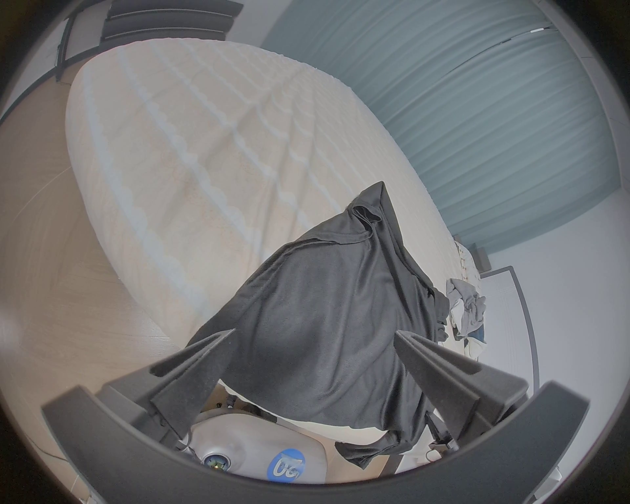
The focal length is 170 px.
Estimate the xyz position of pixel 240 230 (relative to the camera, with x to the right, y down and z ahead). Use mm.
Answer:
(-72, -21, 156)

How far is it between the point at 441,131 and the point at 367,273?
1600 millimetres

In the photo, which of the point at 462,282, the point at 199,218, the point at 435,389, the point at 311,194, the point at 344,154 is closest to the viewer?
the point at 435,389

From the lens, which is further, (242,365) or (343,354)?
(343,354)

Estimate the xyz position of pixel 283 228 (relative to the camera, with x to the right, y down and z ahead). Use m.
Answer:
(-0.034, -0.026, 0.186)

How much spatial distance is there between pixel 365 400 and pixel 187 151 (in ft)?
1.196

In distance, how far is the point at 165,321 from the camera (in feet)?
0.339

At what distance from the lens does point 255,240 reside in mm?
163

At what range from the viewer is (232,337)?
0.294ft

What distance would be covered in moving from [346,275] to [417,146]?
1599mm

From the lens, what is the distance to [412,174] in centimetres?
89.4

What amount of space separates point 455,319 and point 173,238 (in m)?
0.790

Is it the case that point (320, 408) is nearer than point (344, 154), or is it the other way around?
point (320, 408)

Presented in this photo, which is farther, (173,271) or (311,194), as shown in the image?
(311,194)

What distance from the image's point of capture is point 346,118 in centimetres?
48.7

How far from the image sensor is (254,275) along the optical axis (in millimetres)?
148

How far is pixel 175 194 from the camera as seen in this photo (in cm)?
12.4

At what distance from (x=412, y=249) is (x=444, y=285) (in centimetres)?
30.9

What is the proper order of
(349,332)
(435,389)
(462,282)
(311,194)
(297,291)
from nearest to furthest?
(435,389) < (297,291) < (349,332) < (311,194) < (462,282)

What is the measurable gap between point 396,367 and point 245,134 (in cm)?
42.1

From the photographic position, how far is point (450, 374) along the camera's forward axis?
4.3 centimetres

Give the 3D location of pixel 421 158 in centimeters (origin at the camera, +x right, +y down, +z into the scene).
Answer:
(94.6, -82.3, 123.2)

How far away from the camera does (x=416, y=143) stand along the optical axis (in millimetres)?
1180
